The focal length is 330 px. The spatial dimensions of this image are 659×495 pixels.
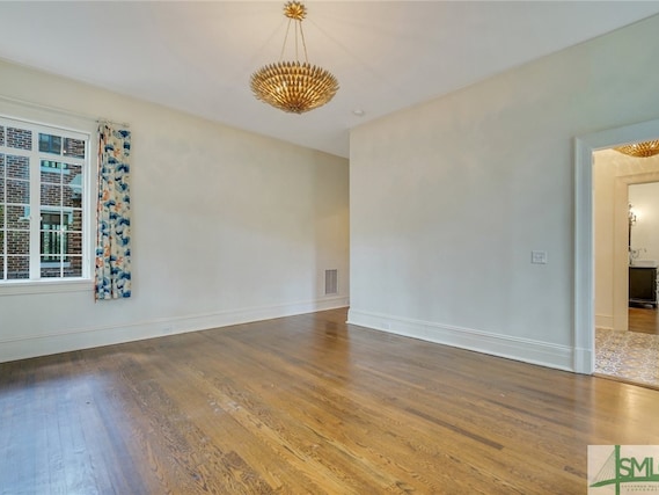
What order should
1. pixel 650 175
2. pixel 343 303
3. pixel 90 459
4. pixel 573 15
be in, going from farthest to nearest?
pixel 343 303 > pixel 650 175 > pixel 573 15 > pixel 90 459

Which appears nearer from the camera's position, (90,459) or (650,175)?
(90,459)

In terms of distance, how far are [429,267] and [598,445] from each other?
9.00ft

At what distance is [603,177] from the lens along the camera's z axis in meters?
5.24

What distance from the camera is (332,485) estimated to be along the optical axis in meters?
1.78

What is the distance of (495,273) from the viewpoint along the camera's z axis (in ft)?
13.0

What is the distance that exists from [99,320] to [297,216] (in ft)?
11.9

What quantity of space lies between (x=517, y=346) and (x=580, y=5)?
335cm

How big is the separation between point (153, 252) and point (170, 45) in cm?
274

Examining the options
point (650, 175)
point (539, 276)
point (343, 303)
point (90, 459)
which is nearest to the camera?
point (90, 459)

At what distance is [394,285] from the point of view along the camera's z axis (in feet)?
16.6

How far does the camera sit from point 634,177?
499 centimetres

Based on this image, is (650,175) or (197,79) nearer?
(197,79)

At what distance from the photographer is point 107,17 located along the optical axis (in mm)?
3033

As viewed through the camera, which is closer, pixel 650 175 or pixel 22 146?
pixel 22 146

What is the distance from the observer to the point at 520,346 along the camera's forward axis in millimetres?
3736

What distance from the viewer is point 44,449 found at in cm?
217

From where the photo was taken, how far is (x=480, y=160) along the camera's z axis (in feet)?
13.5

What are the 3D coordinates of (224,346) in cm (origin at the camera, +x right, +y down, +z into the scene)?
(-140, 131, 444)

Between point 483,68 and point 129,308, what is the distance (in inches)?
216

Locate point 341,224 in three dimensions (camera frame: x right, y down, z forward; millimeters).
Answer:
(265, -517, 7410)

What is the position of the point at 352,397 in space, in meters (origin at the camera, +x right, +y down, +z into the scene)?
(0.20, 1.29, 2.86)

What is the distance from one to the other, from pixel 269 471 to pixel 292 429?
1.46 ft
